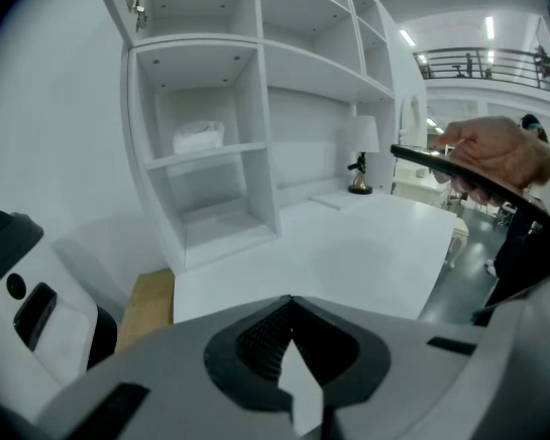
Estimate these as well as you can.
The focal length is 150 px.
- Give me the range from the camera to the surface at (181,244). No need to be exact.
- Close to 40 centimeters.
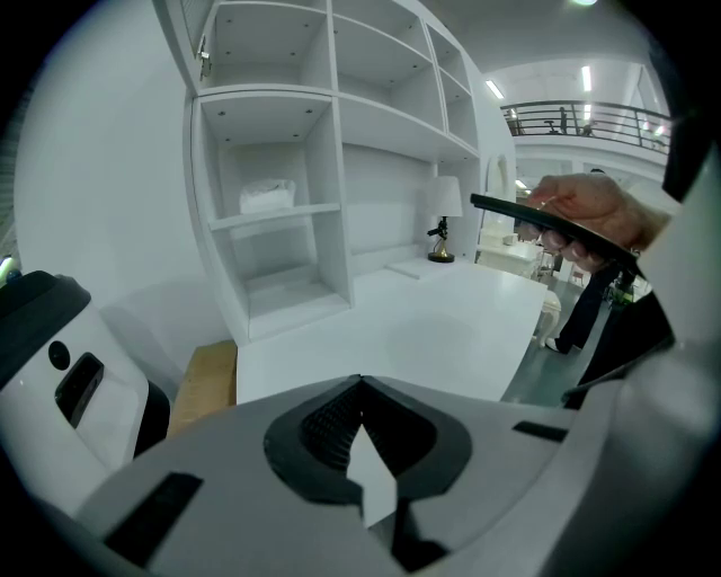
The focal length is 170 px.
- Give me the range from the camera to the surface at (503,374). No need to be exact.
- Close to 22 centimeters.
